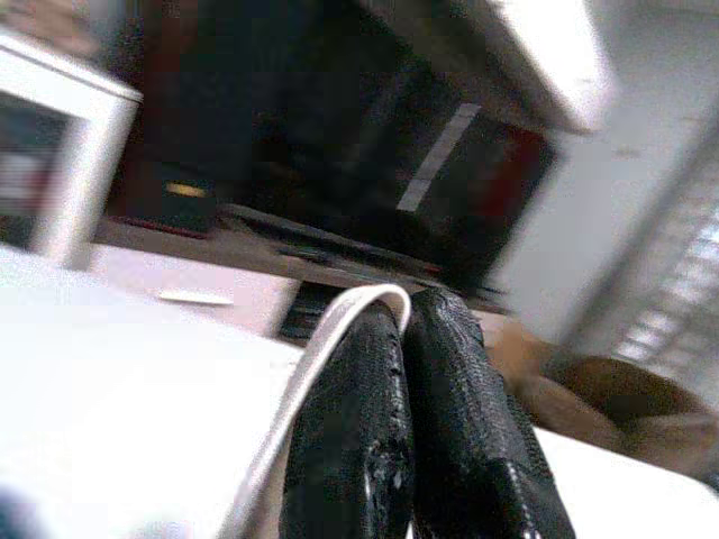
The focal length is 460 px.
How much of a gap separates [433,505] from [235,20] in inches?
39.67

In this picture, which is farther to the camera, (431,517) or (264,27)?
(264,27)

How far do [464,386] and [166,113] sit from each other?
993 millimetres

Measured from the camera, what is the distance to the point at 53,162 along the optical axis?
836mm

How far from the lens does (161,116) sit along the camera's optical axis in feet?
2.99

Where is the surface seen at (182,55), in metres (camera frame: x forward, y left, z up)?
(0.875, 0.338, 0.399)

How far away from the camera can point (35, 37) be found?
2.935ft

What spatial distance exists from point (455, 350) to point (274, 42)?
1032mm

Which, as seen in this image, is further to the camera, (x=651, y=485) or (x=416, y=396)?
(x=651, y=485)

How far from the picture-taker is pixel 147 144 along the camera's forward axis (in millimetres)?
923

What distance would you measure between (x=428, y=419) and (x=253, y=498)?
0.096 feet

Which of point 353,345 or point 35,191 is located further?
point 35,191

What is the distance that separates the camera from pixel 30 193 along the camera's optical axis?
2.758 ft

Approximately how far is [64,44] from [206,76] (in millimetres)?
295

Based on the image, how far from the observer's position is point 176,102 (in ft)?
3.00

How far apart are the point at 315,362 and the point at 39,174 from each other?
972 mm

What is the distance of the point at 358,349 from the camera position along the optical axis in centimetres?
7.1

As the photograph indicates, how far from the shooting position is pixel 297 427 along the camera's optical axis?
6.6 centimetres

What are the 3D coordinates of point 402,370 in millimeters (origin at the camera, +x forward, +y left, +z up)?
(70, -7, -17)

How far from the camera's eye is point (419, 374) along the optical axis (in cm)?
7.2

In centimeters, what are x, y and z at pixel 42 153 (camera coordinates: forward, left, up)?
(82.3, 57.2, 19.8)
